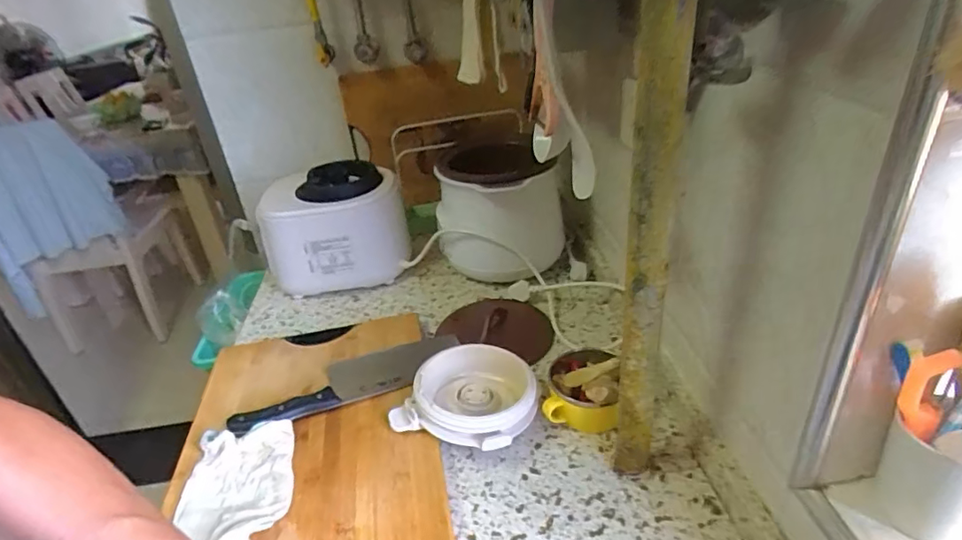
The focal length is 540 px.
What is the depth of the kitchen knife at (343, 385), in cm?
69.5
